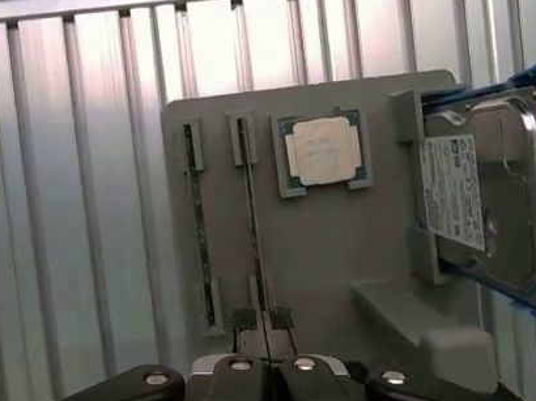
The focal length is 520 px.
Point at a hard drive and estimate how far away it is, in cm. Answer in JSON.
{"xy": [506, 187], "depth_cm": 23.9}
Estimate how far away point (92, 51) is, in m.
0.36
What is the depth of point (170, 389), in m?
0.10
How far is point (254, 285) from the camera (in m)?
0.34
